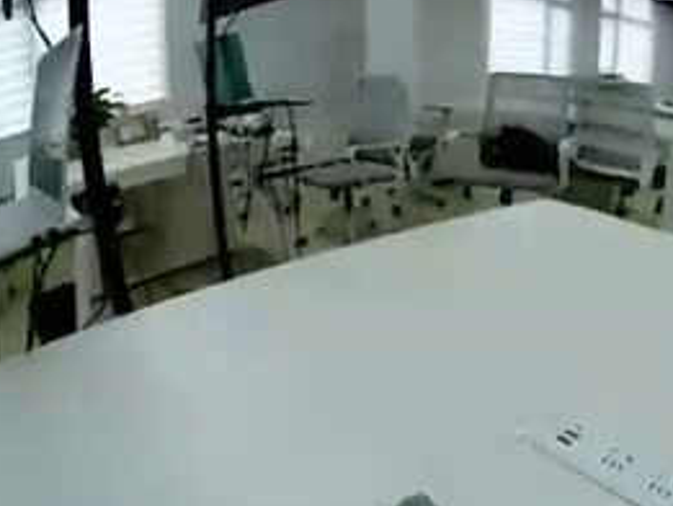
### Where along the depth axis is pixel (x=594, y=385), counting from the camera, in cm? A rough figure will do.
~43 centimeters

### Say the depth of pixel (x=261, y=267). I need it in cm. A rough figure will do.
~297 centimeters

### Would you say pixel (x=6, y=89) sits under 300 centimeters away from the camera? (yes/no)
no

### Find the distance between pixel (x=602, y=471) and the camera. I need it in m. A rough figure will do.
~0.33 meters

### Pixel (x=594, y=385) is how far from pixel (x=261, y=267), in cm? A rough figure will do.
~261 centimeters

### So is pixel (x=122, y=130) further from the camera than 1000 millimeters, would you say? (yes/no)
yes

